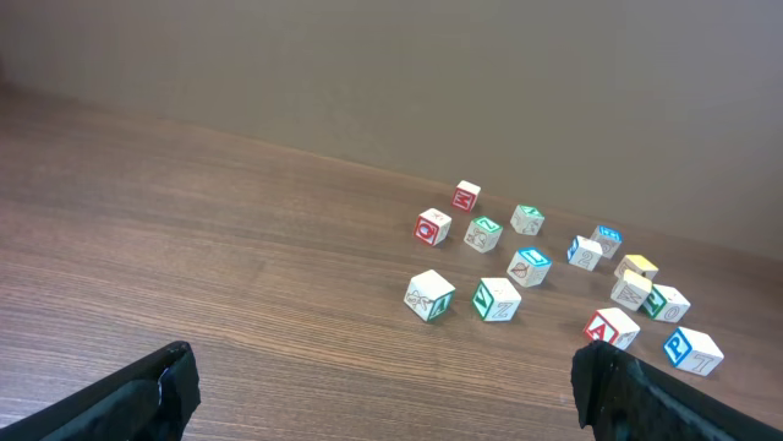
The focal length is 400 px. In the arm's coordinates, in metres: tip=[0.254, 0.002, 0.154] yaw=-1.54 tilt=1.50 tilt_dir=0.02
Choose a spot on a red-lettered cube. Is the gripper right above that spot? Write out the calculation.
Red-lettered cube: pixel (433, 222)
Spot straight below the gripper: below the image
Offset right in the image ≈ 0.079 m
Offset up in the image ≈ 0.325 m
Image right, in the arm's axes = (cos(yaw), sin(yaw)) = (cos(-1.54), sin(-1.54)) = (0.031, -1.000)
Image up, in the arm's axes = (-sin(yaw), cos(yaw)) = (1.000, 0.031)
Move = offset right × image right + offset up × image up = 0.079 × (0.031, -1.000) + 0.325 × (1.000, 0.031) = (0.327, -0.069) m
New position = tip + move = (0.254, 0.002) + (0.327, -0.069) = (0.581, -0.067) m
Length of the move = √(0.327² + (-0.069)²) = 0.334 m
Lined up (within 0.02 m)? 0.334 ≥ 0.02, so no
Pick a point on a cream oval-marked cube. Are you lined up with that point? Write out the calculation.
Cream oval-marked cube: pixel (694, 354)
Spot straight below the gripper: below the image
Offset right in the image ≈ 0.324 m
Offset up in the image ≈ 0.190 m
Image right, in the arm's axes = (cos(yaw), sin(yaw)) = (cos(-1.54), sin(-1.54)) = (0.031, -1.000)
Image up, in the arm's axes = (-sin(yaw), cos(yaw)) = (1.000, 0.031)
Move = offset right × image right + offset up × image up = 0.324 × (0.031, -1.000) + 0.190 × (1.000, 0.031) = (0.200, -0.318) m
New position = tip + move = (0.254, 0.002) + (0.200, -0.318) = (0.454, -0.316) m
Length of the move = √(0.200² + (-0.318)²) = 0.376 m
Lined up (within 0.02 m)? 0.376 ≥ 0.02, so no
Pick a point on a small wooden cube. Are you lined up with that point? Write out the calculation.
Small wooden cube: pixel (431, 289)
Spot straight below the gripper: below the image
Offset right in the image ≈ 0.067 m
Offset up in the image ≈ 0.206 m
Image right, in the arm's axes = (cos(yaw), sin(yaw)) = (cos(-1.54), sin(-1.54)) = (0.031, -1.000)
Image up, in the arm's axes = (-sin(yaw), cos(yaw)) = (1.000, 0.031)
Move = offset right × image right + offset up × image up = 0.067 × (0.031, -1.000) + 0.206 × (1.000, 0.031) = (0.208, -0.061) m
New position = tip + move = (0.254, 0.002) + (0.208, -0.061) = (0.462, -0.059) m
Length of the move = √(0.208² + (-0.061)²) = 0.217 m
Lined up (within 0.02 m)? 0.217 ≥ 0.02, so no
